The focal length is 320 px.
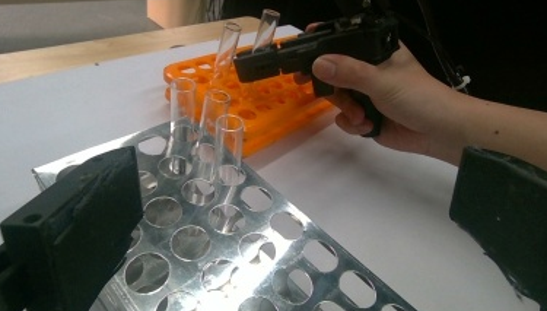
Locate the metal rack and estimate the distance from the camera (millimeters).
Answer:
(260,269), 151 millimeters

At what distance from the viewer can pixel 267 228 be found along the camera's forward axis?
0.557ft

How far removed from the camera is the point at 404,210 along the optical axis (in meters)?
0.313

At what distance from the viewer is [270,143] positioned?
32.5 centimetres

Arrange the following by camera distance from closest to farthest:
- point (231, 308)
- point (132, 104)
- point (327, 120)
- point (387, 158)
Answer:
point (231, 308) → point (132, 104) → point (387, 158) → point (327, 120)

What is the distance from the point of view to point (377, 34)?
0.796 ft

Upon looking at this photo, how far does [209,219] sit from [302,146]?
0.667 ft

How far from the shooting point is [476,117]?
25.9 cm

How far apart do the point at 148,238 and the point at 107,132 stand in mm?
191

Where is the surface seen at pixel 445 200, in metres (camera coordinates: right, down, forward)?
(0.181, 0.048, 0.339)

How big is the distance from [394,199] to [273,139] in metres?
0.136

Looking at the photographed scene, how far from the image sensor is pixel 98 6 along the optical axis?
84.00 inches

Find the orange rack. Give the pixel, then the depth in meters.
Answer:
[274,111], 0.303 meters

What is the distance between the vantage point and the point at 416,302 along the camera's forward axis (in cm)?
24.1

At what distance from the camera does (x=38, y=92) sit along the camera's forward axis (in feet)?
1.037

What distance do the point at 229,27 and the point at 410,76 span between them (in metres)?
0.154

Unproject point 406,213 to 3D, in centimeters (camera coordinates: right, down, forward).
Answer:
(12.8, 5.6, 31.1)

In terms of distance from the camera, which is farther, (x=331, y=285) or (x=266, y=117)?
(x=266, y=117)

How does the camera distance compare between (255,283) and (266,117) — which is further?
(266,117)
